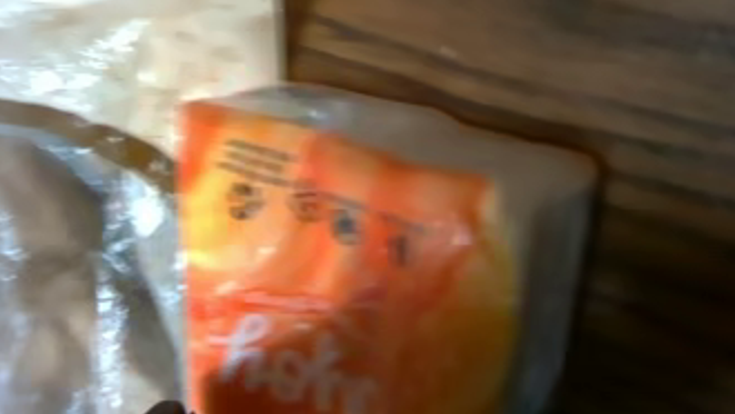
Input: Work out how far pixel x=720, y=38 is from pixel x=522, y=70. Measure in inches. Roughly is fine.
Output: 1 inch
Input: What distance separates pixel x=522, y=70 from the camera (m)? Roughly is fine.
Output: 0.09 meters
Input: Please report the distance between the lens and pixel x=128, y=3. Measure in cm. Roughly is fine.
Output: 10 centimeters
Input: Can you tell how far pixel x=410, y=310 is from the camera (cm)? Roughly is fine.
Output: 8 centimeters
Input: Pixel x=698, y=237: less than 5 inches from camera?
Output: yes
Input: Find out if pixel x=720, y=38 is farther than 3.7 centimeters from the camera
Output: yes
